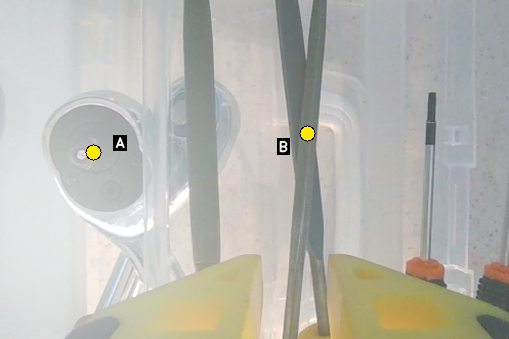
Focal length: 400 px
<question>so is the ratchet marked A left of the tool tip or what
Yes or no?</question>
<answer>yes</answer>
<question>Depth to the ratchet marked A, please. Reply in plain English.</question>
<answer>The scene depth at the ratchet marked A is 10.2cm.</answer>
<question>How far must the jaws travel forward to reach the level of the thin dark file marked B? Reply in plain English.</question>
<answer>For the fingertips to be even with the thin dark file marked B, the arm must advance 2.7cm.</answer>
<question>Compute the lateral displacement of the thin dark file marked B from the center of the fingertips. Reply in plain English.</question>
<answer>Measured left/right from the fingertips, the thin dark file marked B sits 0.3cm to the right.</answer>
